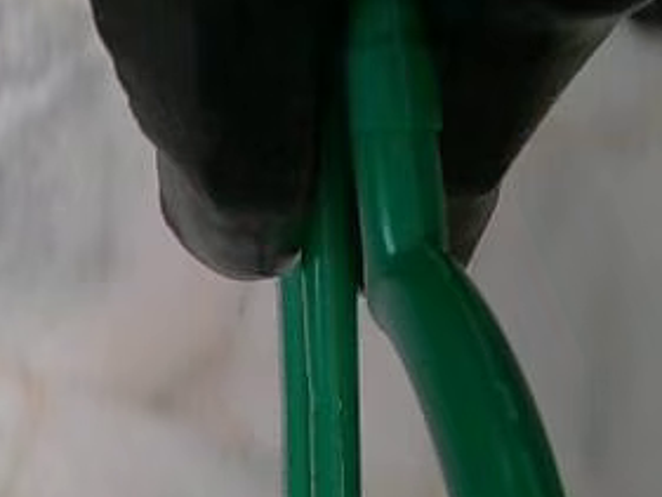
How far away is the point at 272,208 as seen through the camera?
2.88 inches

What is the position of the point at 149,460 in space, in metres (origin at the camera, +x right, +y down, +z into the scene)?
(-0.121, 0.141, 0.606)

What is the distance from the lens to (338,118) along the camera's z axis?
67 mm

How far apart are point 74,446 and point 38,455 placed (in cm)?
2.4

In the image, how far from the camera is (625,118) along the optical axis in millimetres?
673

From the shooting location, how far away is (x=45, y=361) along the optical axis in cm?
60.0

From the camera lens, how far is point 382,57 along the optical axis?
0.06 metres

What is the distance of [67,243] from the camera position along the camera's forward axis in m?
0.61

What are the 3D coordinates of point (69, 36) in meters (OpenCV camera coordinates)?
(-0.174, -0.140, 0.620)

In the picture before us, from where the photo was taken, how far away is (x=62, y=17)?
62.0 cm

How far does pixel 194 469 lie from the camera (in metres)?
0.61

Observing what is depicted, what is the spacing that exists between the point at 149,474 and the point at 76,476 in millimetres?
49

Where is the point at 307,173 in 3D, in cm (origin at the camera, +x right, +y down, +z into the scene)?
(-0.2, -0.5, 7.1)

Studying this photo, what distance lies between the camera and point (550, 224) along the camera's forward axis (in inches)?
25.91
